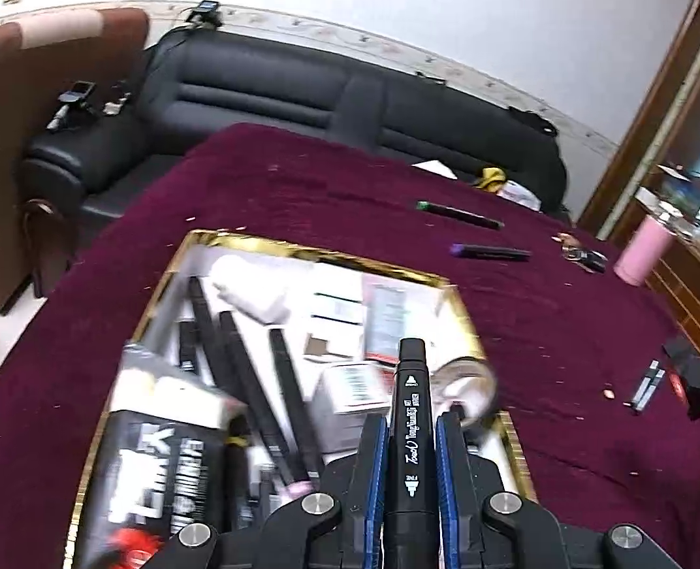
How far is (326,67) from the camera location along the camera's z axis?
1338 mm

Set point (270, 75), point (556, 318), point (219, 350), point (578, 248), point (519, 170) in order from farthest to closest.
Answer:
point (519, 170) → point (270, 75) → point (578, 248) → point (556, 318) → point (219, 350)

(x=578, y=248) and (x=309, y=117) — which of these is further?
(x=309, y=117)

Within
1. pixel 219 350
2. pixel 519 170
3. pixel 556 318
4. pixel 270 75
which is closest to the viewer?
pixel 219 350

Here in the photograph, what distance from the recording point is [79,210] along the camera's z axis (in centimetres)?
94.2

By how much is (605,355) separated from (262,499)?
16.69 inches

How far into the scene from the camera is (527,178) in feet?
5.016

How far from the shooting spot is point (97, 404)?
0.193 meters

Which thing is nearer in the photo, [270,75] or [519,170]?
[270,75]

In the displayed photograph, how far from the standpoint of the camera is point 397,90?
1399mm

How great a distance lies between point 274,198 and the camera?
18.15 inches

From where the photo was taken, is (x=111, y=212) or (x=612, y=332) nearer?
(x=612, y=332)

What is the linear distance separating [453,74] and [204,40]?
3.388ft

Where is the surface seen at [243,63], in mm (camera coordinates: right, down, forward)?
(-412, -816, 1280)

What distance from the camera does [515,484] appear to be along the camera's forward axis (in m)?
0.193

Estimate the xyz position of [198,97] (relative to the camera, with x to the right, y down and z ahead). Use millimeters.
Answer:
(-580, -699, 1299)

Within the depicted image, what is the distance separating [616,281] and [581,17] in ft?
4.862

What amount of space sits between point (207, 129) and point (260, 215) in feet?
3.565

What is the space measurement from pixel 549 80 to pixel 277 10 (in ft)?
4.023

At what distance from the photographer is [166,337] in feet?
0.799

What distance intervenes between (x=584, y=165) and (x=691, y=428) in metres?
1.781

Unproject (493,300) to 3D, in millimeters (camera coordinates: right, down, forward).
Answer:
(159, 17, 423)

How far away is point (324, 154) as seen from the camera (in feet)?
2.051
